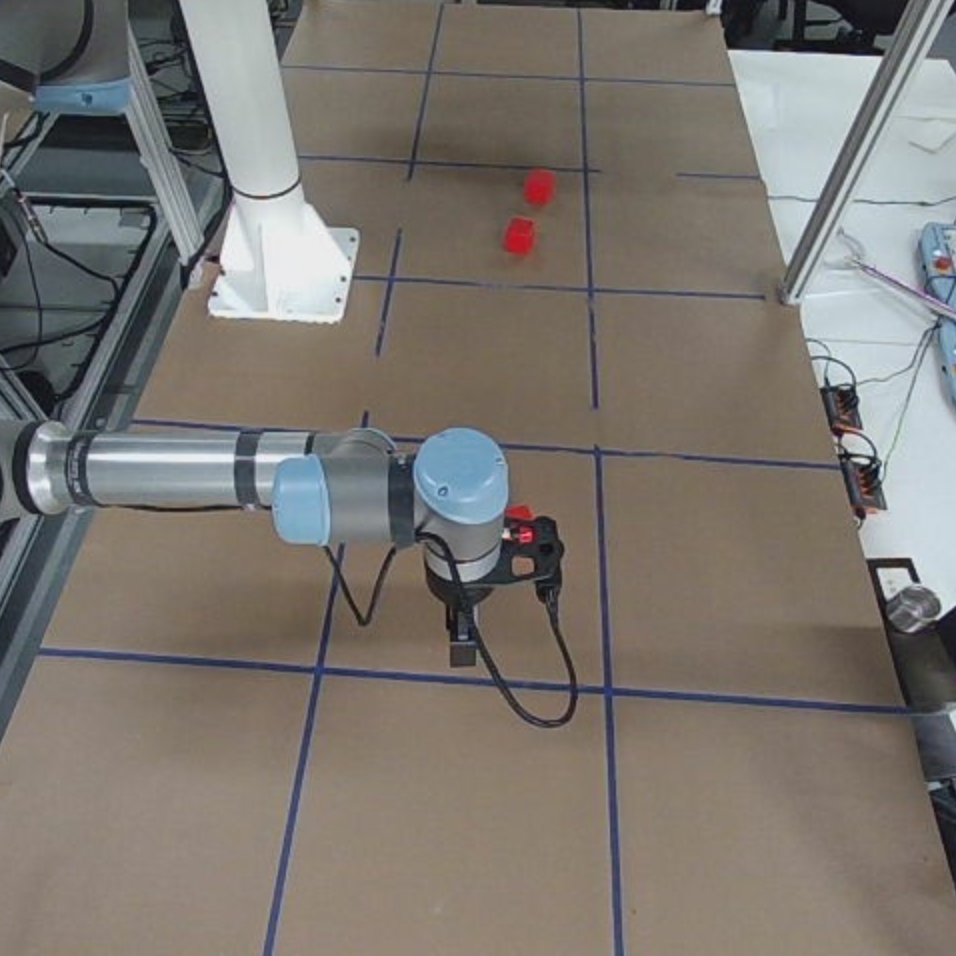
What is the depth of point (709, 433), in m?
1.265
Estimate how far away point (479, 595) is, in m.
0.725
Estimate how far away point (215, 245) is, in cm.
143.8
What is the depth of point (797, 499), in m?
1.187
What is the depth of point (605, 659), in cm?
103.4
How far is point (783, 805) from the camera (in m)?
0.926
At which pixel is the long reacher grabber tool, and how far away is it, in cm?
(901, 285), 162.0 cm
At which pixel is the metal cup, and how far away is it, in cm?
(911, 609), 108.6 cm
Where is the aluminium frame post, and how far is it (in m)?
(915, 31), 1.023 m
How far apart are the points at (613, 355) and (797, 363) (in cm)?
33.5
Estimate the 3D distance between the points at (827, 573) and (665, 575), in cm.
24.4
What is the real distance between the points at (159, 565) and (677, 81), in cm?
175.7
